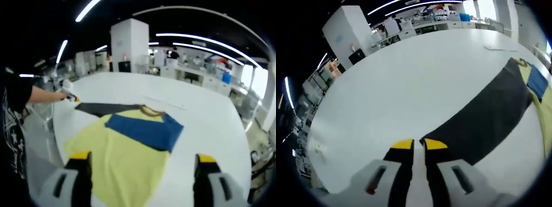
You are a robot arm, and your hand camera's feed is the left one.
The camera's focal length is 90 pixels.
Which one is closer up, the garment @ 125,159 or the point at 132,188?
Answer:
The point at 132,188 is nearer.
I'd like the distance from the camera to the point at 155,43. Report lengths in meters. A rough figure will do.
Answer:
4.91 m.
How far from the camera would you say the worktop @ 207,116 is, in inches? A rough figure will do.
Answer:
Around 16 in.
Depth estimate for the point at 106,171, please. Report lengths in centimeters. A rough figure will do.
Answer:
The depth is 21 cm.
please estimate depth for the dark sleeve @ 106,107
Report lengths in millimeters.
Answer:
The dark sleeve @ 106,107 sits about 487 mm away.
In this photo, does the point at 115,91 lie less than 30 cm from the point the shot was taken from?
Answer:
no
